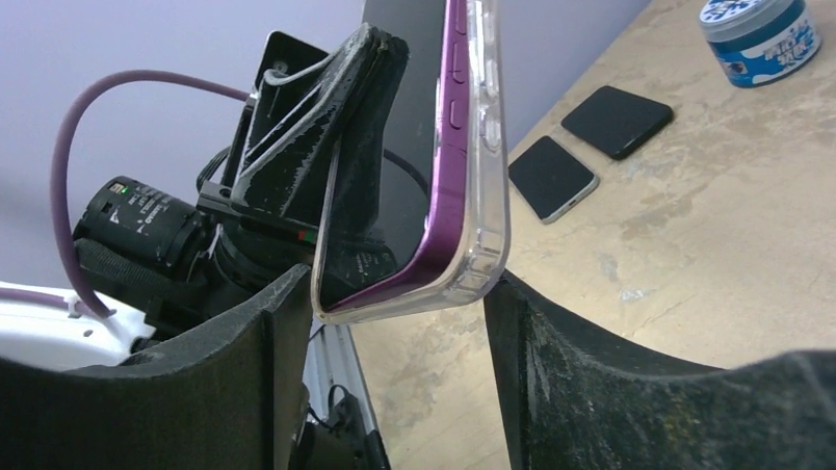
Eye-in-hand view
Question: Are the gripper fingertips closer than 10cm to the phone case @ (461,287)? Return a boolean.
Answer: True

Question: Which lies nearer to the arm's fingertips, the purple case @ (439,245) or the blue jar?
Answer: purple case

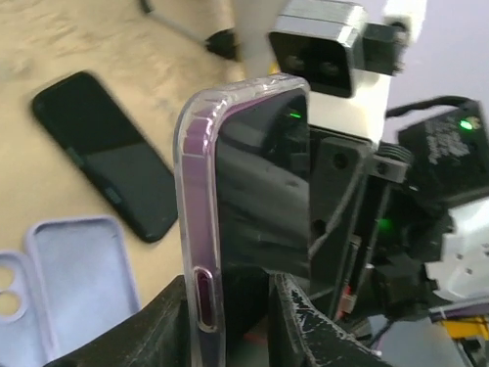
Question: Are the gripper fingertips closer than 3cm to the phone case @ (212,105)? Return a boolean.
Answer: False

